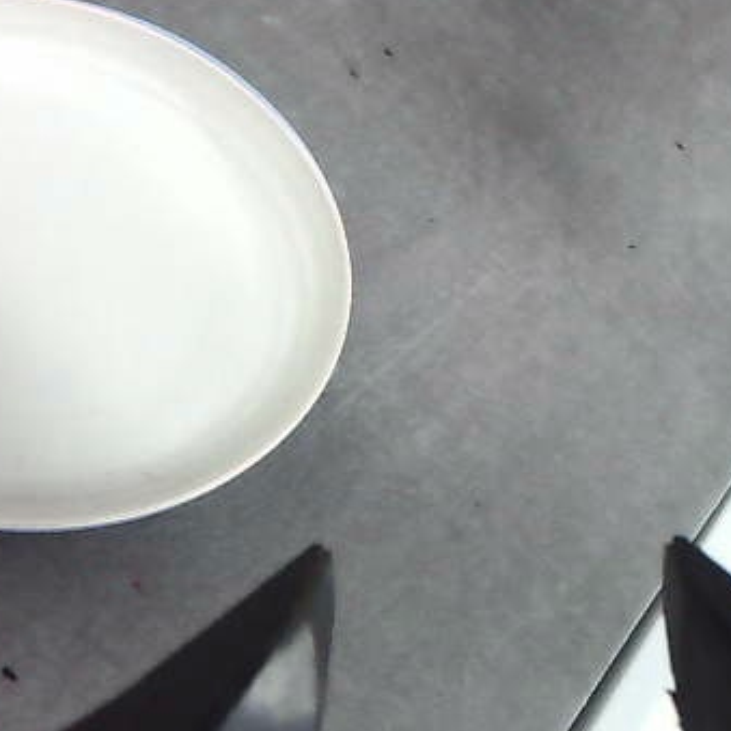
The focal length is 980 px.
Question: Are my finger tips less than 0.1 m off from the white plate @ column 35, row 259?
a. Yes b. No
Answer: b

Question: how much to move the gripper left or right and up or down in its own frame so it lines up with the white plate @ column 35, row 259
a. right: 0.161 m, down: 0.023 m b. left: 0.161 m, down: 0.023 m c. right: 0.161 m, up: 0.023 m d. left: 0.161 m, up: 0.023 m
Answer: b

